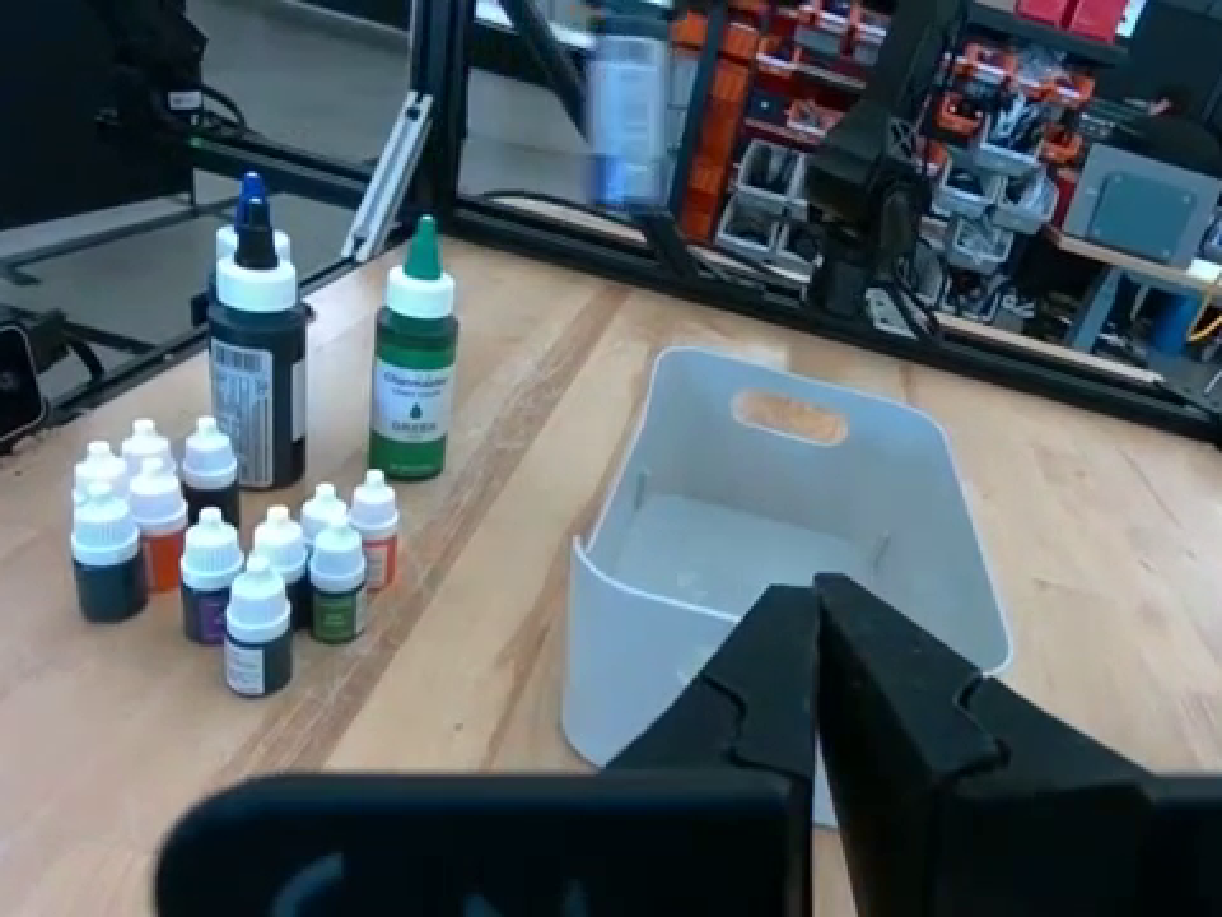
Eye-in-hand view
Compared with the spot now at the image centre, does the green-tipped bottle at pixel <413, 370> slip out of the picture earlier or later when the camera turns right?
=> earlier
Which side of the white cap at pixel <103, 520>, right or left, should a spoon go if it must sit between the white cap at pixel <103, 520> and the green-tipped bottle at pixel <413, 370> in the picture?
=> right
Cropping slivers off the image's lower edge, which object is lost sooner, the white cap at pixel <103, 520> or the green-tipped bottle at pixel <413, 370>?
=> the white cap
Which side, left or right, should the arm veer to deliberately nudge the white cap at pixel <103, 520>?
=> left
